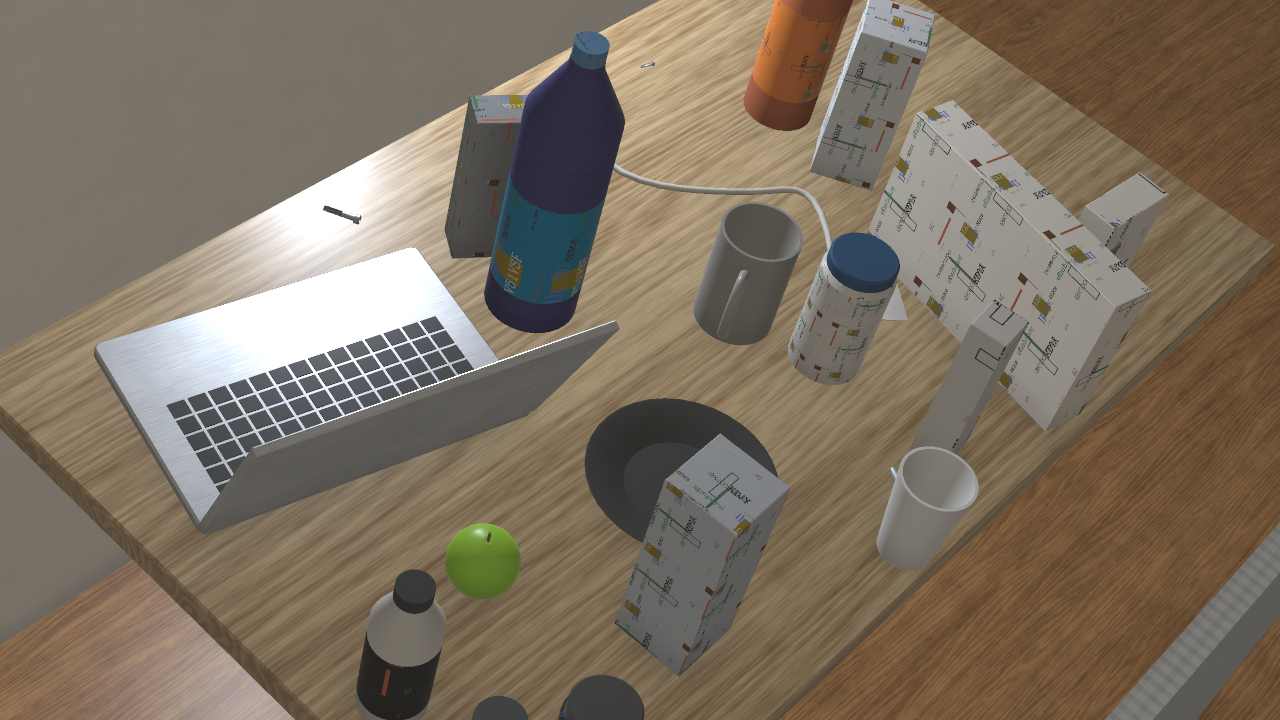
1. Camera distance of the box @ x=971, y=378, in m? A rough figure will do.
Approximately 1.7 m.
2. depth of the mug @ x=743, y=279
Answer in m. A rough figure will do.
The mug @ x=743, y=279 sits about 1.7 m away.
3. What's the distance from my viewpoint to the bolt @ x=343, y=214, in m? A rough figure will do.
Looks like 1.8 m.
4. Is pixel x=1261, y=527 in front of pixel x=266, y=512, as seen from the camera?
No.
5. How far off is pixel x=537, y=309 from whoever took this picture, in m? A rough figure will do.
I'd say 1.8 m.
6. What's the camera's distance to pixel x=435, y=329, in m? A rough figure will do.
Maybe 1.7 m.
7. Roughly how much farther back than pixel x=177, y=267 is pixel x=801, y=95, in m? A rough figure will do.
About 0.3 m.
